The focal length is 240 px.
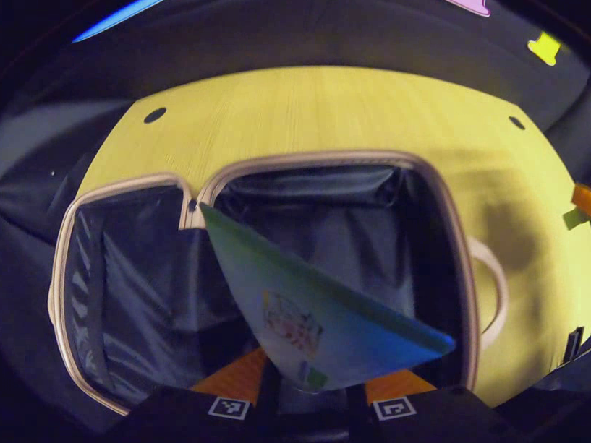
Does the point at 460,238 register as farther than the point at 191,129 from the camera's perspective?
No

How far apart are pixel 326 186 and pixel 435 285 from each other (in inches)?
5.76

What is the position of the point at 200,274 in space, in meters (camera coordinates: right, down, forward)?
(-0.083, 0.050, 0.185)

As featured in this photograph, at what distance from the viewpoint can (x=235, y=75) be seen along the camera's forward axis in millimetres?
435

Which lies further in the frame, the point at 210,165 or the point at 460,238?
the point at 210,165

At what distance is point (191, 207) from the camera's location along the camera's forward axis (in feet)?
0.680

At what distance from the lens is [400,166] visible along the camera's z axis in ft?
0.666

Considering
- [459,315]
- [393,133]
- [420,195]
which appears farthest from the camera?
[393,133]

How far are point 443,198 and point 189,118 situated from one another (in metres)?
0.437

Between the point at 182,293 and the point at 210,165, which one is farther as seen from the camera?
the point at 210,165

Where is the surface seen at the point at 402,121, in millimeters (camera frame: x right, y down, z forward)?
(164, -185, 314)

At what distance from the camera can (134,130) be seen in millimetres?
399

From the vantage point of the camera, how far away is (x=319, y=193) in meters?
0.232

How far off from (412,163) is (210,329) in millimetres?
251

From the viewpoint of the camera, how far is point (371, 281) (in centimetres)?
20.7

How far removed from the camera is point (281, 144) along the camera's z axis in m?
0.319

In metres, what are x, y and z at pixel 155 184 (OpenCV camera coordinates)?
(-0.155, -0.049, 0.223)

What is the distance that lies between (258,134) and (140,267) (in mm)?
262

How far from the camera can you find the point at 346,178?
21.8 cm

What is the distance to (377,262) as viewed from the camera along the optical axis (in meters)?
0.215

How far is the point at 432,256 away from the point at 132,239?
308 mm

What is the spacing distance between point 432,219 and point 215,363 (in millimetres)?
242

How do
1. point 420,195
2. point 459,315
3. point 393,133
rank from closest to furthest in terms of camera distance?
1. point 459,315
2. point 420,195
3. point 393,133
